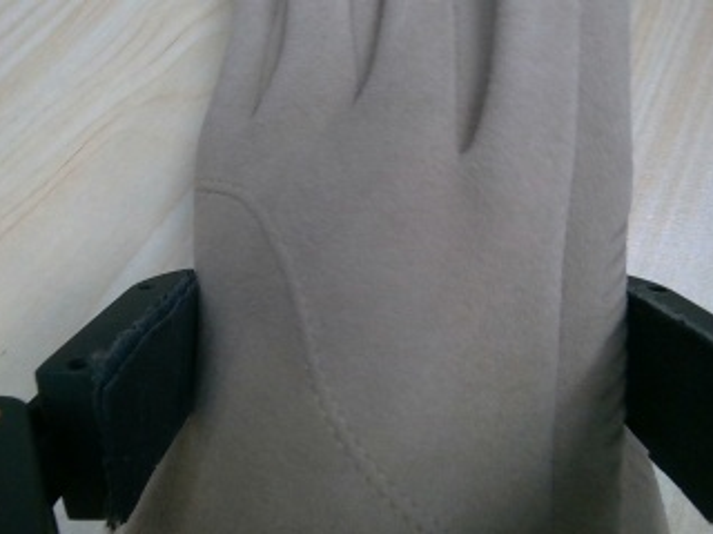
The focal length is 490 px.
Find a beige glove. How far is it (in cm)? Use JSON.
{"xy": [411, 408], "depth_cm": 7.7}
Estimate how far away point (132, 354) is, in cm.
6.8
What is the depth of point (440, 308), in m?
0.082
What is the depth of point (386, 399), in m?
0.077
